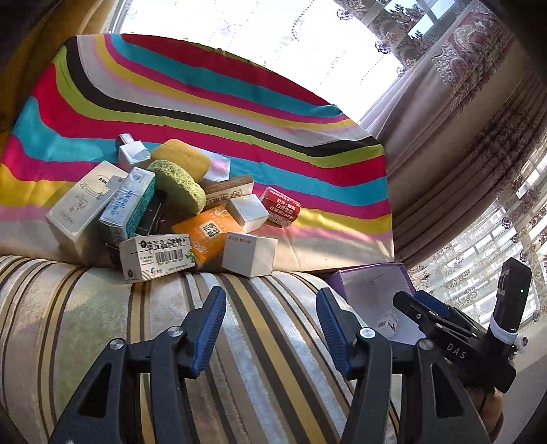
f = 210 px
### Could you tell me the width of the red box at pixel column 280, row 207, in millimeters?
Just about 61 millimeters.

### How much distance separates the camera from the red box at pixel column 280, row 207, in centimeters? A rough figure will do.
The red box at pixel column 280, row 207 sits about 29 centimeters away.

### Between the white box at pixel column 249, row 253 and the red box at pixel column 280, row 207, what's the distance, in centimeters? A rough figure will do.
The distance is about 11 centimeters.

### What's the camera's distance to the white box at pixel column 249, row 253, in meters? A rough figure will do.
Roughly 0.20 meters.

